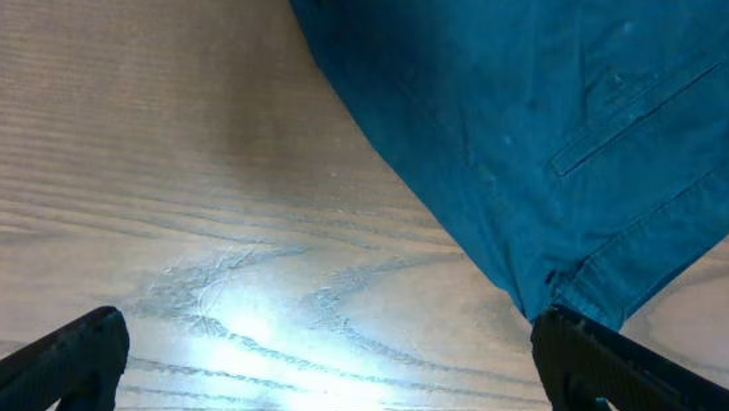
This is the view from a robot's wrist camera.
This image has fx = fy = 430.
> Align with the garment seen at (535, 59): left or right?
right
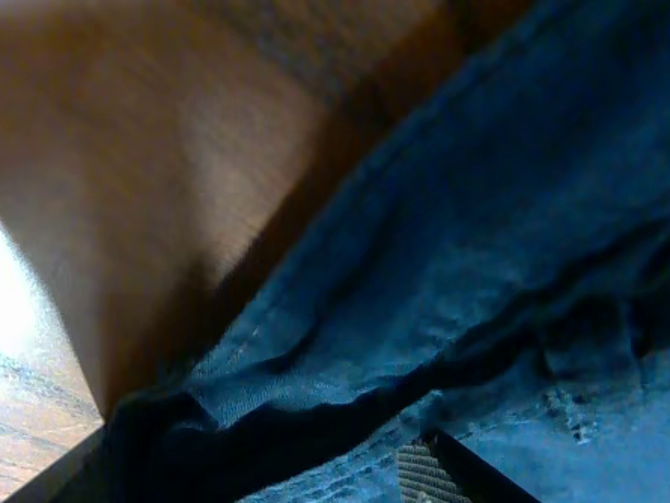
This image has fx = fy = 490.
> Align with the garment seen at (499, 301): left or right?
right
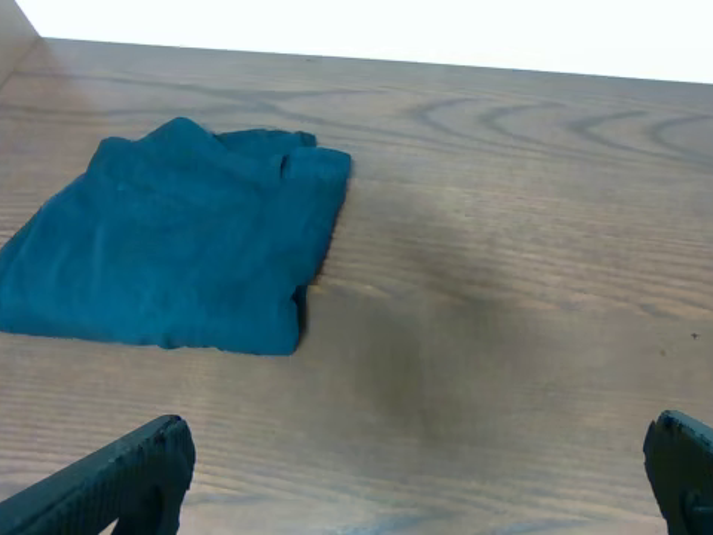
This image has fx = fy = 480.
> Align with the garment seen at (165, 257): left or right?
left
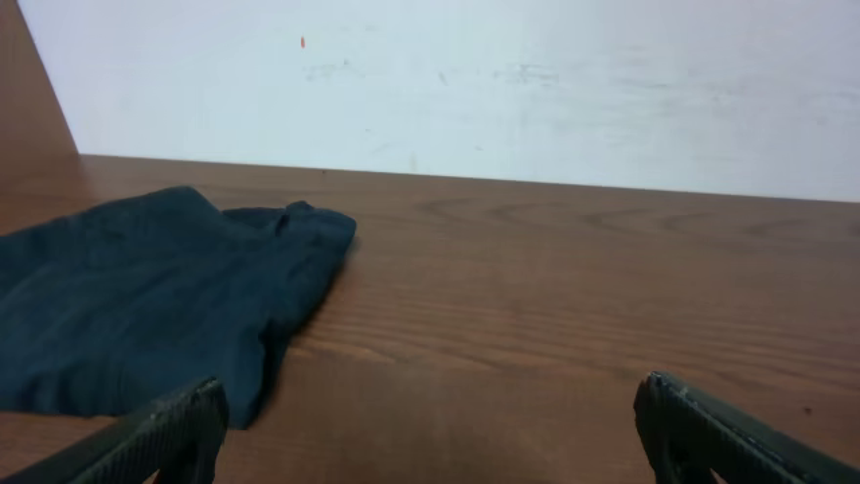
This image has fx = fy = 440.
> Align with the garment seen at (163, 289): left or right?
left
